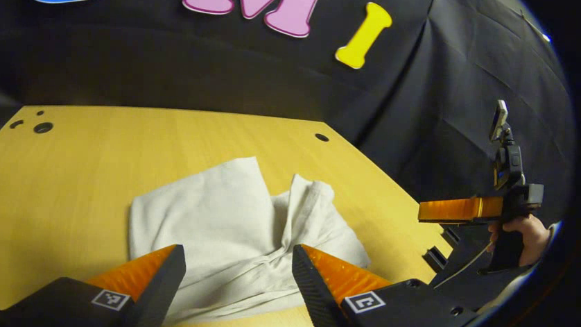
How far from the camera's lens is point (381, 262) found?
383mm

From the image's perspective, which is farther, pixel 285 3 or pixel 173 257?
pixel 285 3

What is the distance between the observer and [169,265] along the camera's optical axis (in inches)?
3.94

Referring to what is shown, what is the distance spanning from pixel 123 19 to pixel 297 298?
0.546 m

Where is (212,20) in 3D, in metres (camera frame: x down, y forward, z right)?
(-0.296, 0.307, -0.127)

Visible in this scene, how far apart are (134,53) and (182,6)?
14.1cm

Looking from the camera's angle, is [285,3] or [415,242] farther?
[415,242]

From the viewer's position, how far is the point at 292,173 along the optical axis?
1.769 ft

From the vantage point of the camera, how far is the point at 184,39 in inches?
12.49

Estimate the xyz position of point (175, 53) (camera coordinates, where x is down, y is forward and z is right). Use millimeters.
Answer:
(-246, 341, -216)

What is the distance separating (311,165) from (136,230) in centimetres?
47.0

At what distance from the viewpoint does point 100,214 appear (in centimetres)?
22.2

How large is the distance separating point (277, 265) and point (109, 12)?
1.669 feet

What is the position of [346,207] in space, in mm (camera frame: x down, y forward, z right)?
(116, 506, 135)

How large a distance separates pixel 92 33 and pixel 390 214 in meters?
0.812

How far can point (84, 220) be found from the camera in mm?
199

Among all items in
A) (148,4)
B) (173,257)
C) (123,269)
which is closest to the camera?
(123,269)

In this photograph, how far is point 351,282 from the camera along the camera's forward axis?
3.76 inches

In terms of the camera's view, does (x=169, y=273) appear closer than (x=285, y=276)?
Yes

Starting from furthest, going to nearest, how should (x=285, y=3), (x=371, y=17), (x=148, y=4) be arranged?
(x=371, y=17) → (x=285, y=3) → (x=148, y=4)

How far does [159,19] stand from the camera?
250mm

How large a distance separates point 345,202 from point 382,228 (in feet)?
0.397

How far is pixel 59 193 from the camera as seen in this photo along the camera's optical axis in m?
0.199
